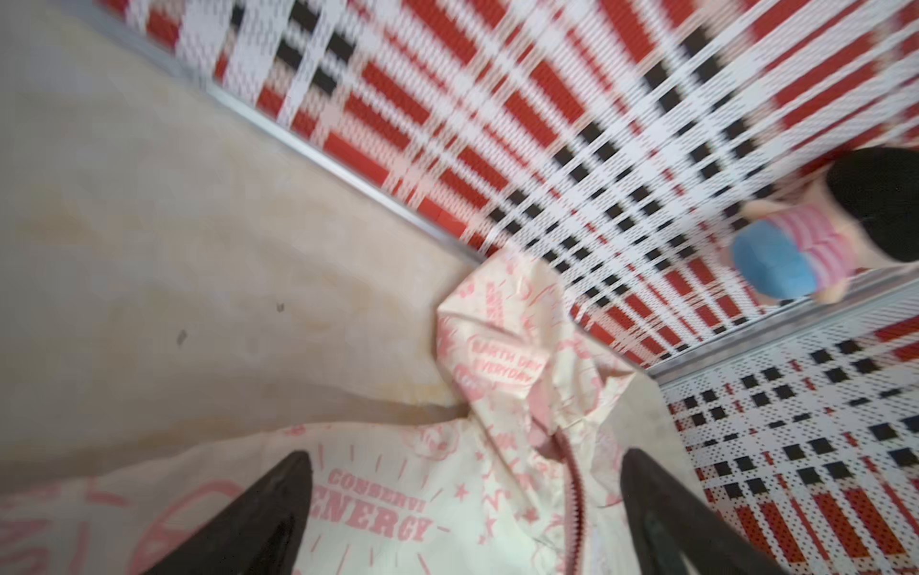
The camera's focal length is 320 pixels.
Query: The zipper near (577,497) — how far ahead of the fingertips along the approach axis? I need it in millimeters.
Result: about 95 millimeters
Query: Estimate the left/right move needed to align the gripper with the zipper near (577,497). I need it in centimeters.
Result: right by 9.0 centimeters
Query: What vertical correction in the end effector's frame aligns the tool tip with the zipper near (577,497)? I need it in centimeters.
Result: down by 16.9 centimeters
